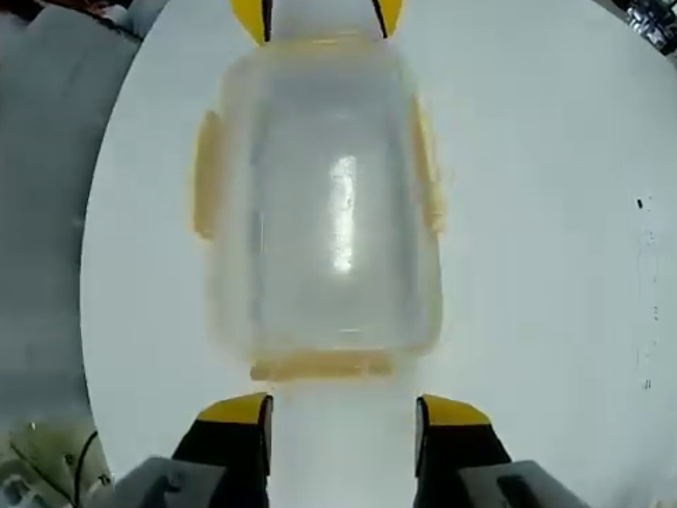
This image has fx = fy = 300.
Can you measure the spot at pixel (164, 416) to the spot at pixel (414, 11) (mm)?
That's roughly 450 mm.
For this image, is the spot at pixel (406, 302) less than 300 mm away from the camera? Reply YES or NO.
YES.
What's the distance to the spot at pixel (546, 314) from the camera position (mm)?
I'd estimate 186 mm.
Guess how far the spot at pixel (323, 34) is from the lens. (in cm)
22.3 cm, roughly.
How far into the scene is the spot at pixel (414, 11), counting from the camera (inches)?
The depth is 8.9 in.
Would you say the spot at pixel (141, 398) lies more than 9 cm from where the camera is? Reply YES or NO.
YES.
